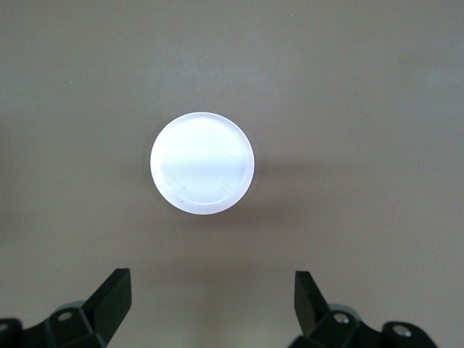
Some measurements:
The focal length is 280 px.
Operator: In gripper-forward terms, how far away is the round white plate @ <201, 161> from the tips?
Robot: 14.0 inches
Operator: Estimate the left/right move needed to align the gripper with the round white plate @ <201, 161>.
Robot: left by 1.7 inches
